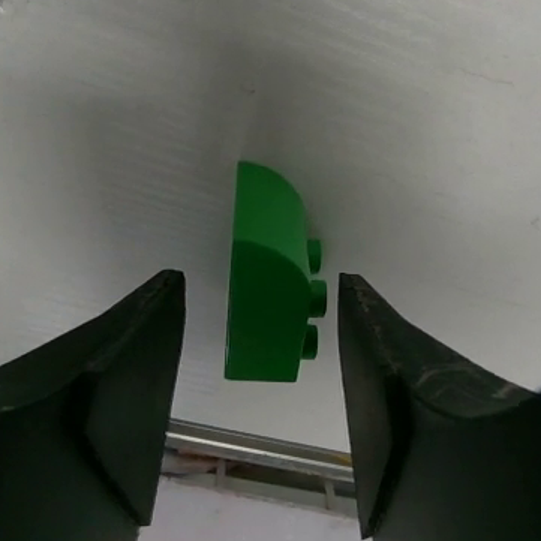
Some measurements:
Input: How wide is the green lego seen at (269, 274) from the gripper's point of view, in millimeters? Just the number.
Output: 20
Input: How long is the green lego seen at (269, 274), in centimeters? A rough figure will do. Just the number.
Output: 5
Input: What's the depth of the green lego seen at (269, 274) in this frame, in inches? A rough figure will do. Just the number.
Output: 5
